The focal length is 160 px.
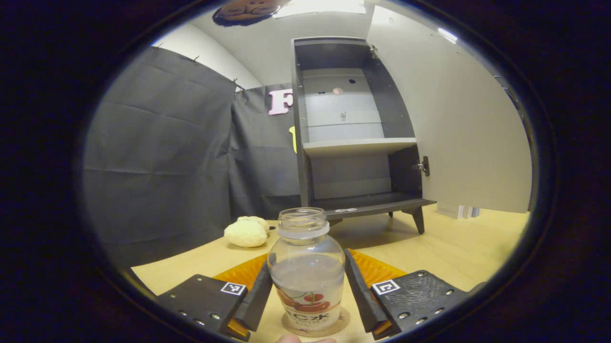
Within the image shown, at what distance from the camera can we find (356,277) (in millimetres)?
82

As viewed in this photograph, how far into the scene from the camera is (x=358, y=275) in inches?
3.30

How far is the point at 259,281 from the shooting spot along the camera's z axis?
0.081 meters

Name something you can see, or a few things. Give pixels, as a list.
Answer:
- round brown coaster [316, 327]
- pale cabinet door [453, 119]
- clear glass bottle [306, 267]
- wooden table [453, 247]
- dark cabinet [355, 128]
